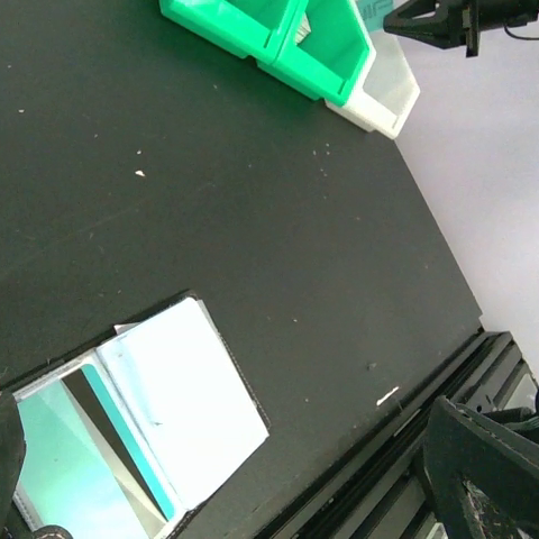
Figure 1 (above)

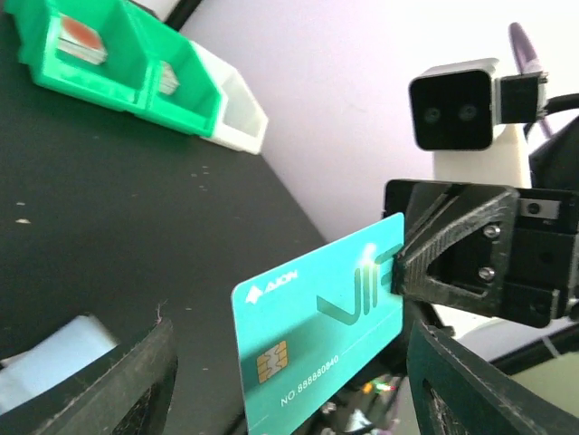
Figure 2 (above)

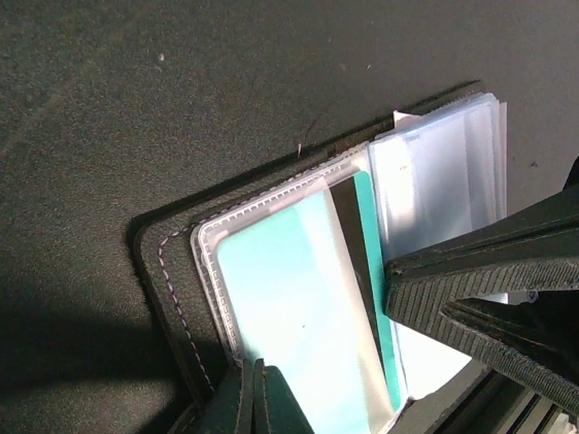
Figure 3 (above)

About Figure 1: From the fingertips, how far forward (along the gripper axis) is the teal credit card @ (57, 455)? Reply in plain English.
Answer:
Something like 0.064 m.
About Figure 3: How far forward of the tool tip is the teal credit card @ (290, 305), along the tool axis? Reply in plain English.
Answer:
Approx. 0.014 m.
